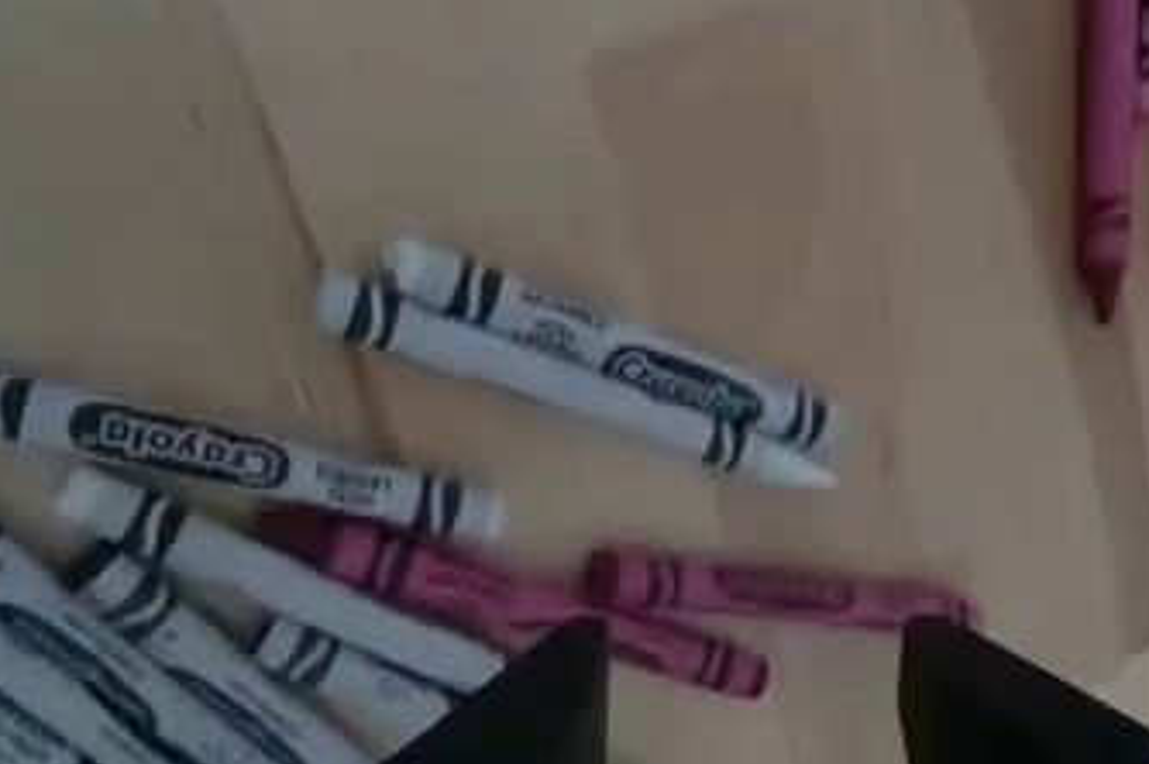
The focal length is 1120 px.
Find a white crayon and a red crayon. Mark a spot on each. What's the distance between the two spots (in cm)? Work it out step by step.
White crayon: at (459, 287), depth ≈ 16.5 cm
Red crayon: at (634, 579), depth ≈ 18.9 cm
Offset across the image ≈ 5.2 cm
Depth offset = 18.9 - 16.5 = 2.4 cm
Straight-line distance = √(offset across the image² + depth offset²) = √(5.2² + 2.4²) = 5.7 cm
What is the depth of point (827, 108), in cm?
18.4
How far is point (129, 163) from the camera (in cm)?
15.0
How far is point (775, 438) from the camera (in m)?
0.189
